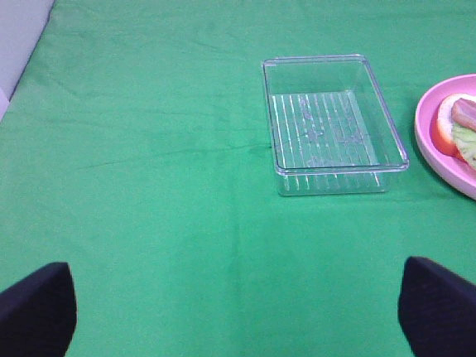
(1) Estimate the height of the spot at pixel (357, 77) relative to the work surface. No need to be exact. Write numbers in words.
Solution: Twenty-three millimetres.
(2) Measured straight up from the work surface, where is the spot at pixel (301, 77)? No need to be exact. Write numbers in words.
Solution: Twenty-two millimetres.
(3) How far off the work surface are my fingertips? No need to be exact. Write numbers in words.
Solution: Two hundred forty-four millimetres.
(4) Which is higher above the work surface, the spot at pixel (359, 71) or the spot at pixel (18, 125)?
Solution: The spot at pixel (359, 71).
